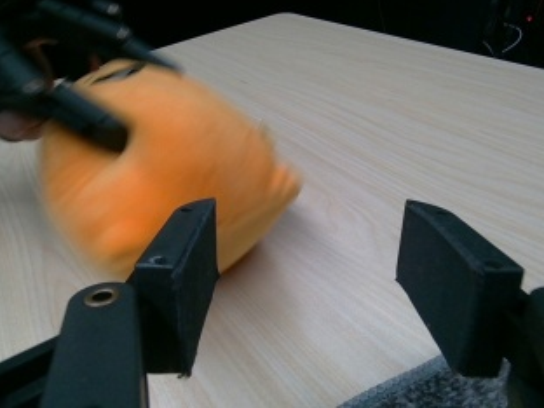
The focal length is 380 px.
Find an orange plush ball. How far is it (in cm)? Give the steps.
Pixel: (199, 154)
Edge pixels: (95, 261), (218, 96)
Apparent size = √((218 − 95)² + (261 − 96)²) = 206 px
Physical size ≈ 10.1 cm
Distance from the camera = focal length × physical size ÷ apparent size = 380 × 10.1 ÷ 206 = 18.6 cm
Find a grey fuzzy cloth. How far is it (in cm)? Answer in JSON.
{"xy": [429, 386], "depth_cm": 15.6}
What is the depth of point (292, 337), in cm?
20.4
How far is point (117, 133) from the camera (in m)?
0.176
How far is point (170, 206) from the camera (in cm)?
17.2
